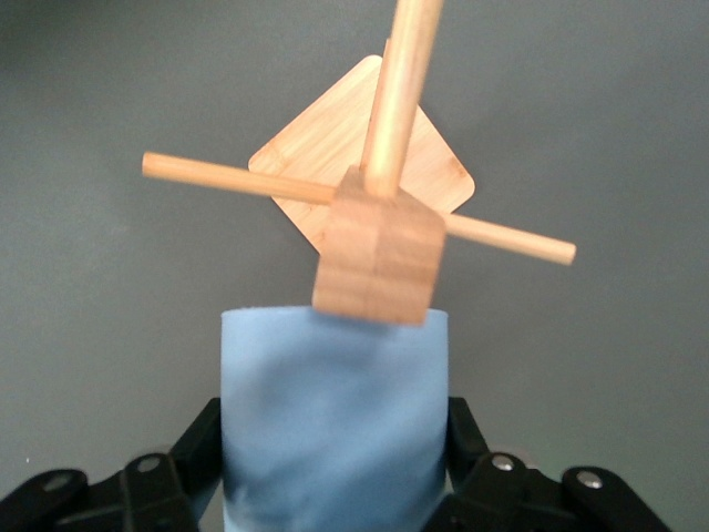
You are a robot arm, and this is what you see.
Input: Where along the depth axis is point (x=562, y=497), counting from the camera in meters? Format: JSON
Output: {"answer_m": 0.102}
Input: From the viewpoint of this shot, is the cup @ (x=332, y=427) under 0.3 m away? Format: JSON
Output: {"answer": true}
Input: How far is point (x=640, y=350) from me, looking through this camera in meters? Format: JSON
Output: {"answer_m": 0.467}
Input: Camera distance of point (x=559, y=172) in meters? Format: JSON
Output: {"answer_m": 0.421}
